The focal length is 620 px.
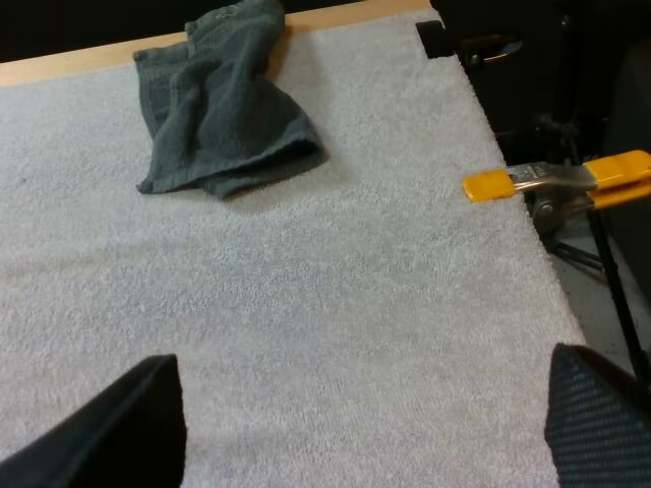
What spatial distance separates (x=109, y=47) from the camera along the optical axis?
2.247 feet

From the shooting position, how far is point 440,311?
0.394m

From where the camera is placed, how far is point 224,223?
0.474 metres

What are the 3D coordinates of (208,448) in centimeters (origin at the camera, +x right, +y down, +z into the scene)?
(-6.9, 10.9, 34.6)

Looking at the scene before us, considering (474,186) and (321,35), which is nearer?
(474,186)

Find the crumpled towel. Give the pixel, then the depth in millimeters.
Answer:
(220,106), 532 millimeters

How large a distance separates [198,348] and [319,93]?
289 millimetres

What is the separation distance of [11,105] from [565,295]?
55.3cm

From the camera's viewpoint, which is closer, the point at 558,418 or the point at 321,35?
the point at 558,418

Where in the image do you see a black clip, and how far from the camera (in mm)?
[434, 40], 611 mm

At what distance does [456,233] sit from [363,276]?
0.075 metres

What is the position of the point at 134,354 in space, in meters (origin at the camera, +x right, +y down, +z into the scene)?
(-0.126, 0.065, 0.398)

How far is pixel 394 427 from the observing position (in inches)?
13.49

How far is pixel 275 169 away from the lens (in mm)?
499

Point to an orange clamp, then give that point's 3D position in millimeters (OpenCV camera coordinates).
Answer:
[570, 177], at (181, -58, 477)

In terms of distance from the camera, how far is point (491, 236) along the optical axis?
0.435 meters

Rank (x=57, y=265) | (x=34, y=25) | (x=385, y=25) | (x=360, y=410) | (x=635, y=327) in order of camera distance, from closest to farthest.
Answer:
(x=360, y=410)
(x=57, y=265)
(x=385, y=25)
(x=34, y=25)
(x=635, y=327)

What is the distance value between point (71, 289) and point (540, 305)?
12.62 inches

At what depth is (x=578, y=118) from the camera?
3.570ft

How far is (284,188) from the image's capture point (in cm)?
49.4
